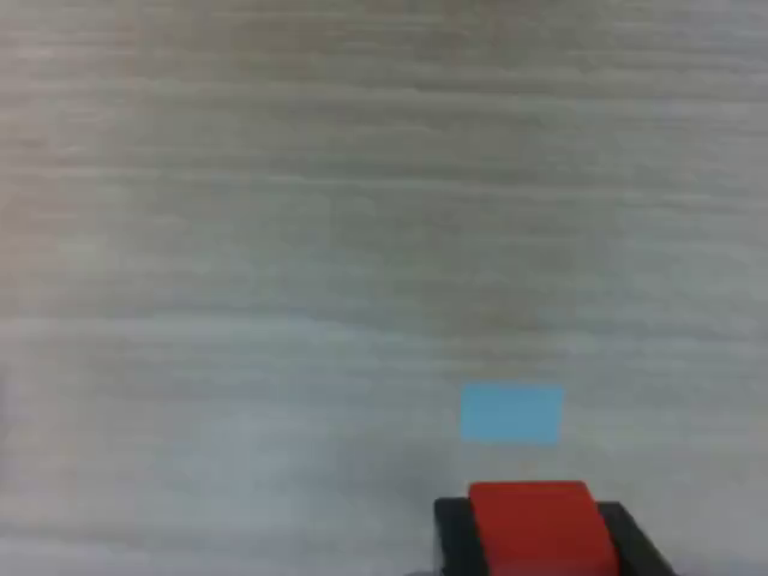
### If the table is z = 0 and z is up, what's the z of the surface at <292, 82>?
approximately 0.0 cm

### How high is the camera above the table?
approximately 16.9 cm

